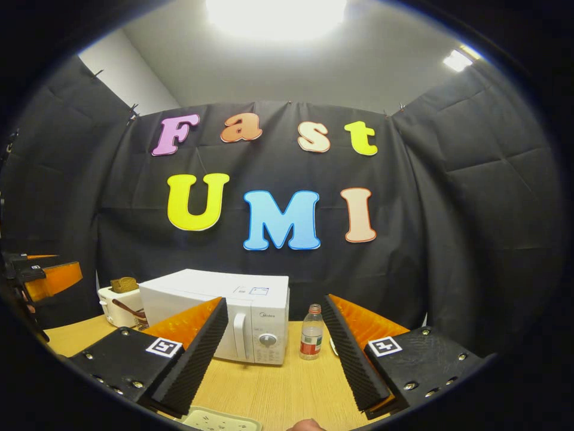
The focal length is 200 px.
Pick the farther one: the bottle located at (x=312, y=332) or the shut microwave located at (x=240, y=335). The bottle
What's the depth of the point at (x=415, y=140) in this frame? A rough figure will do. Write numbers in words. Eight hundred twenty-nine millimetres
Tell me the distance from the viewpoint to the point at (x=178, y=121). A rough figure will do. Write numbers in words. One thousand one millimetres
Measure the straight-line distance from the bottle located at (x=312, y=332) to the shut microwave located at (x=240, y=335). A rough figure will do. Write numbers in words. One hundred eighty-eight millimetres
